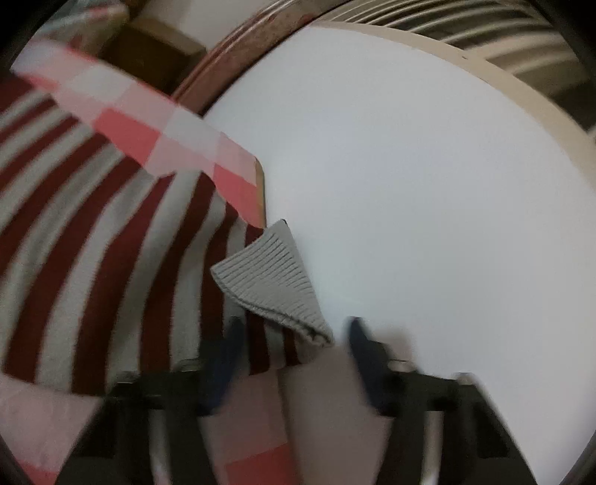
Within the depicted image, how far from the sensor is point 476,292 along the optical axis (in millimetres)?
102

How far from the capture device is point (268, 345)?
142 mm

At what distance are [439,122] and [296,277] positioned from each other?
18.2 cm

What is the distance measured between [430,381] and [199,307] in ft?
0.385

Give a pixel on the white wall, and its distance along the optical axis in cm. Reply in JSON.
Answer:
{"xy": [428, 186], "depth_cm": 14.1}

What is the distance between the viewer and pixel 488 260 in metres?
0.101

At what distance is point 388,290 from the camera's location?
0.462 feet

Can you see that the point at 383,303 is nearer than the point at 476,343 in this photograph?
No

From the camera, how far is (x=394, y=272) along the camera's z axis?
5.59 inches

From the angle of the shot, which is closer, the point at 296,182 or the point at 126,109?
the point at 126,109

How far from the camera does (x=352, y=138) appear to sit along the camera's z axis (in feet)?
0.675

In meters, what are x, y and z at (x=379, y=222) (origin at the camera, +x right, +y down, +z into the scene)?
(0.063, -0.026, 0.160)

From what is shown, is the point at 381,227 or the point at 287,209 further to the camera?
the point at 287,209

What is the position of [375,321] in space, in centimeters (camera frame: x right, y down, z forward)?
(5.3, 4.2, 13.9)

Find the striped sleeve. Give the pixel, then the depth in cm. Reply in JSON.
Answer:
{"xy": [112, 261], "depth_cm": 8.4}

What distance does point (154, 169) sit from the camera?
13.5 centimetres

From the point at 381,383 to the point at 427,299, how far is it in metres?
0.074

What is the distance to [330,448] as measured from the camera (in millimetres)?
121

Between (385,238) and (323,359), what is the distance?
0.098 metres
